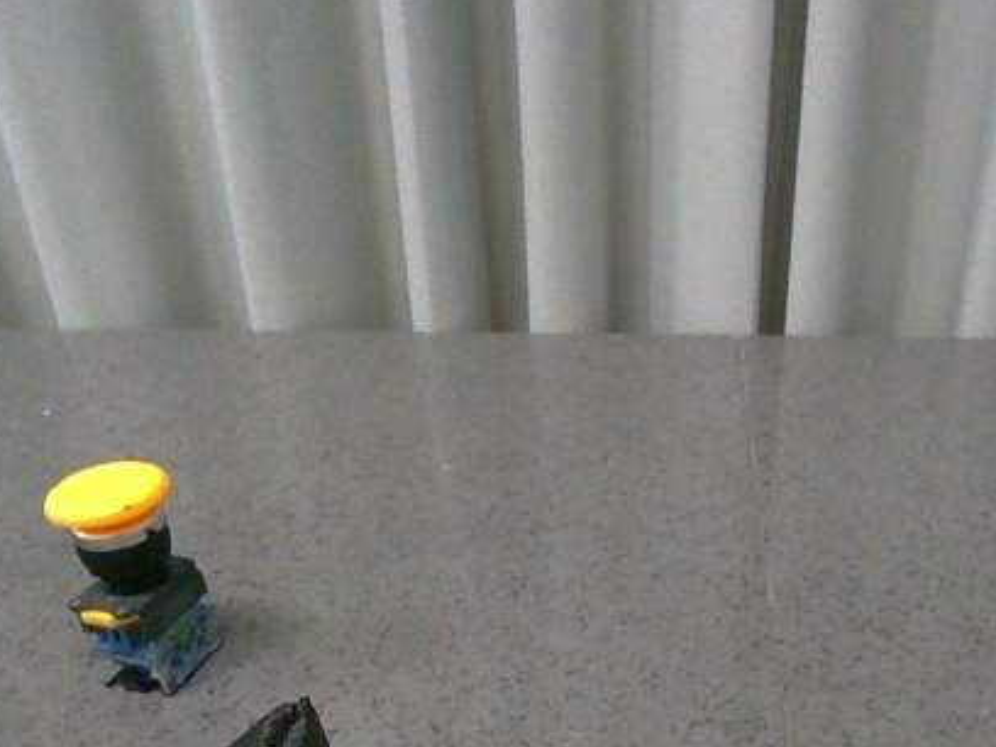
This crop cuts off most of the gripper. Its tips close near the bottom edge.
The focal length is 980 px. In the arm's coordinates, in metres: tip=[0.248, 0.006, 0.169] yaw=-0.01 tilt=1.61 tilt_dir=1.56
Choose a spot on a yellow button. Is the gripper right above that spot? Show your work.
Yellow button: at (128, 572)
Going straight down, the gripper lands: below the image
Error right in the image ≈ -0.171 m
Error up in the image ≈ 0.195 m
Image right, in the arm's axes = (cos(yaw), sin(yaw)) = (cos(-0.01), sin(-0.01)) = (1.000, -0.010)
Image up, in the arm's axes = (-sin(yaw), cos(yaw)) = (0.010, 1.000)
Move = error right · image right + error up · image up = -0.171 · (1.000, -0.010) + 0.195 · (0.010, 1.000) = (-0.169, 0.197) m
Goal = tip + move = (0.248, 0.006) + (-0.169, 0.197) = (0.079, 0.203) m
Distance to move = √((-0.169)² + 0.197²) = 0.260 m
Lined up (within 0.02 m)? 0.260 ≥ 0.02, so no
